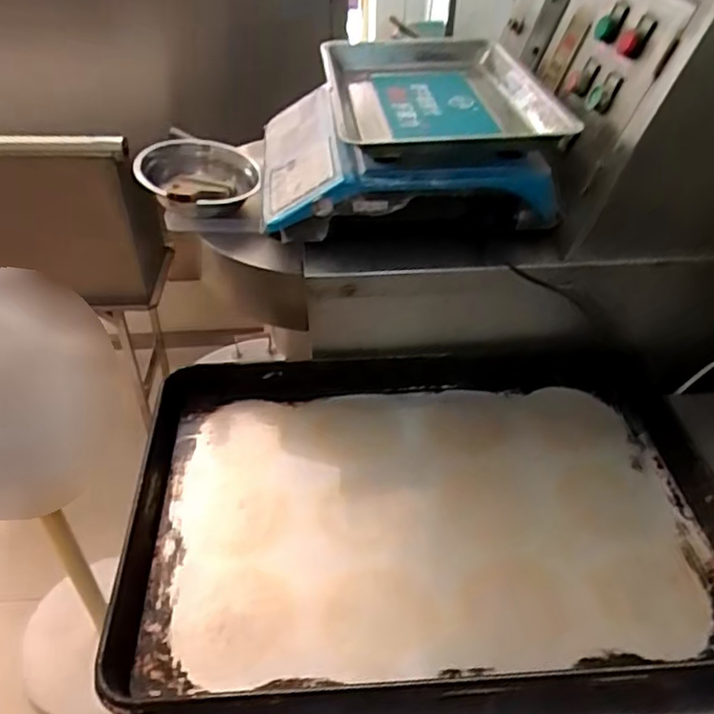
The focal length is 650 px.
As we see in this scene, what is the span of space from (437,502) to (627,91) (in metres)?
0.503

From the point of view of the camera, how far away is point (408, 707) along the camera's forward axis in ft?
1.722

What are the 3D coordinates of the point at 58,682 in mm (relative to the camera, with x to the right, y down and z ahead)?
(-602, 656, 1303)

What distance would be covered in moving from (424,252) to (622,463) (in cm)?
33.6

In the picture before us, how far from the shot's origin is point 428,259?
768 mm

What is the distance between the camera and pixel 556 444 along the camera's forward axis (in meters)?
0.767

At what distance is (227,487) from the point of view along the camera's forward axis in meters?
0.725

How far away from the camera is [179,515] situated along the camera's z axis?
68.9cm

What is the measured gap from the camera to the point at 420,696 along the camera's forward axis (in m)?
0.519

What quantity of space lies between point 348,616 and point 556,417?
1.205 feet

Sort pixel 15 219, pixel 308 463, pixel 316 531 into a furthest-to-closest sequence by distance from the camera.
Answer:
pixel 15 219 > pixel 308 463 > pixel 316 531

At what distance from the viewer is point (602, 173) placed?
0.729 meters

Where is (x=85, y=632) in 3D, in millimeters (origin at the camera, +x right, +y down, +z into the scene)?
(-573, 582, 1366)

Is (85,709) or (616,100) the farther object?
(85,709)

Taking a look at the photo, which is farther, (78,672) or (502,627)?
(78,672)

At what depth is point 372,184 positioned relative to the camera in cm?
73.5

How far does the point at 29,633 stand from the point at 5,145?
1.001 m

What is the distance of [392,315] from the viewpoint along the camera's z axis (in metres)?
0.790

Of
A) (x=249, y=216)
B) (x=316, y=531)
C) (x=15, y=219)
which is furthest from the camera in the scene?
(x=15, y=219)

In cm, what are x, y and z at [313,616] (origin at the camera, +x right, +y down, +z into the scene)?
(-4.1, 24.2, 60.4)

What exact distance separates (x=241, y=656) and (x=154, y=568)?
130 millimetres

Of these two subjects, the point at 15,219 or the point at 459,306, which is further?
the point at 15,219

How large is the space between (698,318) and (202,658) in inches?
27.10
